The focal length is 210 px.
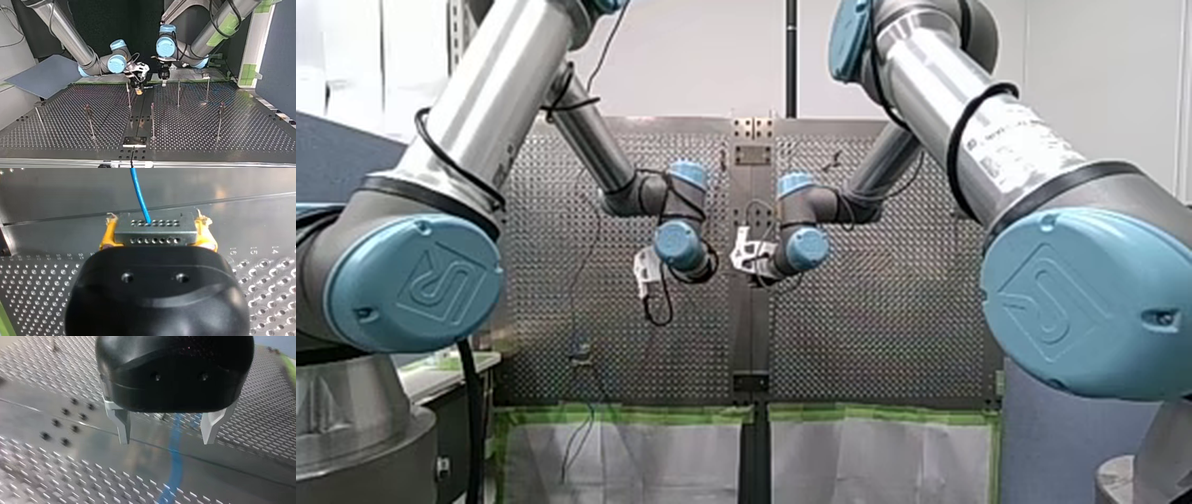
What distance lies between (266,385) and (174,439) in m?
0.41

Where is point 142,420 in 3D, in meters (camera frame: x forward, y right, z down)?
(0.385, -0.014, -0.008)

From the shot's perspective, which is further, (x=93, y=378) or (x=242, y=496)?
(x=93, y=378)

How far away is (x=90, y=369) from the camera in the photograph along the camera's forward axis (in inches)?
18.31

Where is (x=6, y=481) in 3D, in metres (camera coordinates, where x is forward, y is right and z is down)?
(0.250, -0.169, 0.067)

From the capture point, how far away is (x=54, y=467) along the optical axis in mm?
279

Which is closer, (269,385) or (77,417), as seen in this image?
(77,417)

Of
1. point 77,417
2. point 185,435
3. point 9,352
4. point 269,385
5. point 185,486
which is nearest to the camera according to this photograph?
point 185,486

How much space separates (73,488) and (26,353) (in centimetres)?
33.9

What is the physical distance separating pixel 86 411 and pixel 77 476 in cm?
13.0

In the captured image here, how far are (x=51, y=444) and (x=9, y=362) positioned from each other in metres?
0.23

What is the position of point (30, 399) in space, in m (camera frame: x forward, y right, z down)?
(0.357, -0.199, -0.042)

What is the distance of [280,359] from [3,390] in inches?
35.42

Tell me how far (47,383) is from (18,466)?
18.6 centimetres

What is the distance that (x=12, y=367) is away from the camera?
0.41 meters

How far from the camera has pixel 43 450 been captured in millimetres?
293

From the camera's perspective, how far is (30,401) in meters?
0.35

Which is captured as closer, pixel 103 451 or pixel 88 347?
pixel 103 451

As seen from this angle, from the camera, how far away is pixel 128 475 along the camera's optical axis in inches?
11.68

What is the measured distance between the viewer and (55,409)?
1.163ft

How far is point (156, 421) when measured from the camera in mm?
392

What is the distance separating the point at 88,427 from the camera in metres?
0.34

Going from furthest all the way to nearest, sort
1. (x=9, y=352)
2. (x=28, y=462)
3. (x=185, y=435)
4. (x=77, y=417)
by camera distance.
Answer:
(x=9, y=352) → (x=185, y=435) → (x=77, y=417) → (x=28, y=462)
